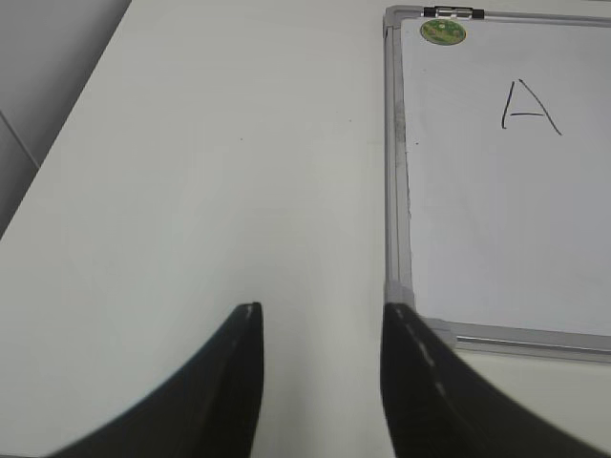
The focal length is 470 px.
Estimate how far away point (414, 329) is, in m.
0.100
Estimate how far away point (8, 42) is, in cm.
45.6
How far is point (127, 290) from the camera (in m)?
0.379
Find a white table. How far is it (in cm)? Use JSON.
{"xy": [191, 172], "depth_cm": 45.8}
